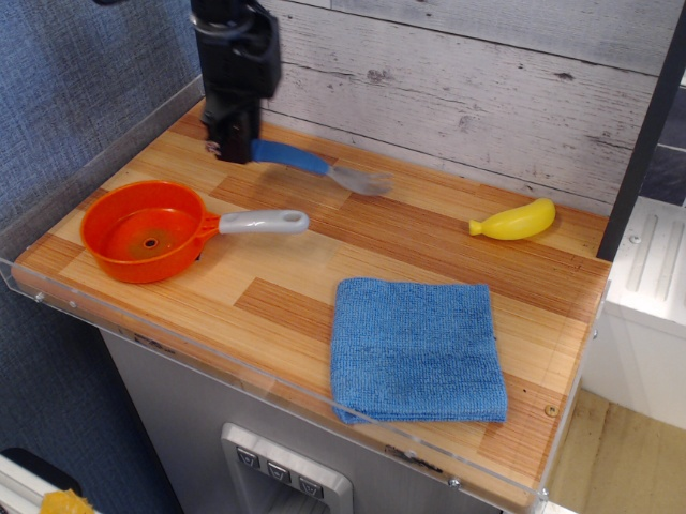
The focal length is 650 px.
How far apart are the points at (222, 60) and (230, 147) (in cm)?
7.1
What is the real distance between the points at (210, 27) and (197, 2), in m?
0.016
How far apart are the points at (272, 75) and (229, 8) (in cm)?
5.2
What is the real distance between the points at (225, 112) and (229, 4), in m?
0.068
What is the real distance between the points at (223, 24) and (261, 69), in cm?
3.7
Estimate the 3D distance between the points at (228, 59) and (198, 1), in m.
0.041
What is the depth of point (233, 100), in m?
0.444
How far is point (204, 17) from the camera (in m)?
0.419
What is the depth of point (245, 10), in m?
0.430
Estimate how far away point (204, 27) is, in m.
0.419
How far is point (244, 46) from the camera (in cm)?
42.6
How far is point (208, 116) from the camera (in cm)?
43.2
